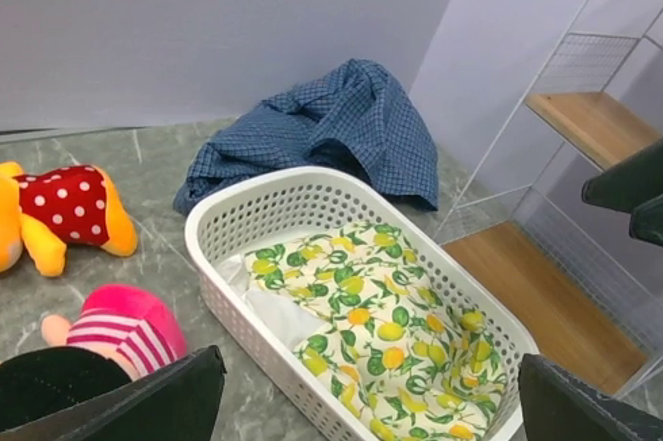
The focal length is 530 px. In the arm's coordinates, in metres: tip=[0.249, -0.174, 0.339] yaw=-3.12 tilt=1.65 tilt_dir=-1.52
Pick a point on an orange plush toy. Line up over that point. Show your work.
Orange plush toy: pixel (11, 209)
Where the gripper would land: below the image
Gap right in the image ≈ -0.246 m
Gap up in the image ≈ 0.269 m
Image right, in the arm's axes = (cos(yaw), sin(yaw)) = (cos(-3.12), sin(-3.12)) = (-1.000, -0.022)
Image up, in the arm's axes = (-sin(yaw), cos(yaw)) = (0.022, -1.000)
Move = gap right × image right + gap up × image up = -0.246 × (-1.000, -0.022) + 0.269 × (0.022, -1.000) = (0.252, -0.264) m
New position = tip + move = (0.249, -0.174) + (0.252, -0.264) = (0.501, -0.438) m
Distance to move = √(0.252² + (-0.264)²) = 0.365 m
Already lined up (within 0.02 m)? 0.365 ≥ 0.02, so no
